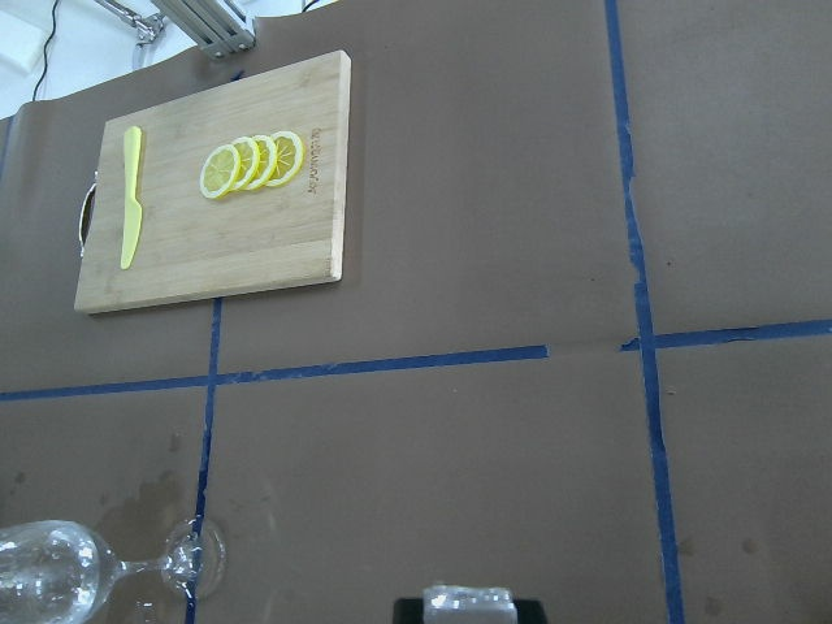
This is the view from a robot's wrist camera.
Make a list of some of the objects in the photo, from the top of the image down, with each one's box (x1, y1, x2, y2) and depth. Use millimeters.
wooden cutting board: [75, 51, 351, 313]; 615 mm
yellow knife: [121, 126, 142, 269]; 687 mm
lemon slice: [266, 131, 304, 187]; 589 mm
lemon slice: [244, 135, 278, 190]; 595 mm
lemon slice: [231, 136, 261, 191]; 600 mm
lemon slice: [200, 144, 242, 199]; 615 mm
clear wine glass: [0, 520, 226, 624]; 390 mm

